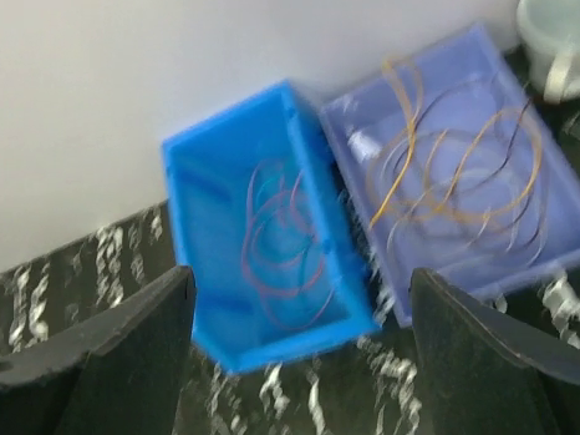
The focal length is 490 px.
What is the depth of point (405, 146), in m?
0.51
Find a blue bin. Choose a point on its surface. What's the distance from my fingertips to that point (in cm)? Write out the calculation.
Where the fingertips would meet: at (301, 277), depth ≈ 14.9 cm
Blue bin: at (257, 211), depth ≈ 56.5 cm
Forward = object depth - fingertip depth = 56.5 - 14.9 = 41.6 cm
Right of the fingertips ≈ -5.6 cm
Down from the fingertips ≈ -2.2 cm
Straight-line distance = √(forward² + right² + down²) = √(41.6² + (-5.6)² + (-2.2)²) = 42.0 cm
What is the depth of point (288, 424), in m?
0.49
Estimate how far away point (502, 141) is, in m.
0.47
